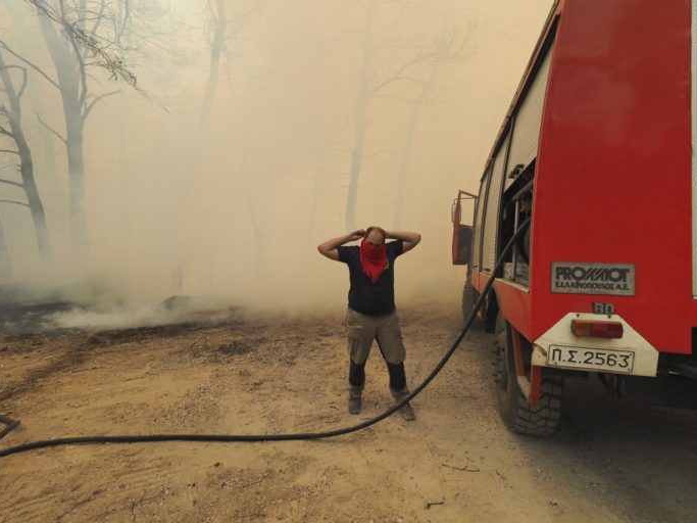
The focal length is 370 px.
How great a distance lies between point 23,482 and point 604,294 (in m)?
3.53

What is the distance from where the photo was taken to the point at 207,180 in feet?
46.8

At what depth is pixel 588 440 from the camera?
264 centimetres

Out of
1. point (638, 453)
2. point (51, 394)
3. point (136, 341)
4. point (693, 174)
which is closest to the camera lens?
point (693, 174)

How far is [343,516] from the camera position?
199cm

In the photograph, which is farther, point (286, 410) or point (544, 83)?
point (286, 410)

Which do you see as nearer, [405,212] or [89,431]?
[89,431]

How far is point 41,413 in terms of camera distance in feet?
11.0

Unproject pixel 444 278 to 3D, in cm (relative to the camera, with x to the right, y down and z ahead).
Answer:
(404, 70, 1554)

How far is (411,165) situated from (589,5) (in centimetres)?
1730

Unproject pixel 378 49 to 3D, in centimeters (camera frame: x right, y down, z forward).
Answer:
(128, -913, 1600)

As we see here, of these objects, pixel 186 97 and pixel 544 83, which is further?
pixel 186 97

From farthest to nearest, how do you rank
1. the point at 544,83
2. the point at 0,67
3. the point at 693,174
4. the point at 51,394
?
1. the point at 0,67
2. the point at 51,394
3. the point at 544,83
4. the point at 693,174

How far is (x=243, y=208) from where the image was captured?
53.1ft

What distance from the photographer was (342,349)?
5074 millimetres

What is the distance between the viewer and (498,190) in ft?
10.9

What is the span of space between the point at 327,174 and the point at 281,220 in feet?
12.2

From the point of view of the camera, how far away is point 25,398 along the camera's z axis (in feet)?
12.1

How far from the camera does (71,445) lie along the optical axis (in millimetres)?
2790

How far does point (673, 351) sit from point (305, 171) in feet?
61.5

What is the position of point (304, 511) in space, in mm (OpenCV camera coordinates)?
(-238, 1360, 2036)

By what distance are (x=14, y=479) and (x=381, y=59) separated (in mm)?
17463

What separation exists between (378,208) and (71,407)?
17.2 meters
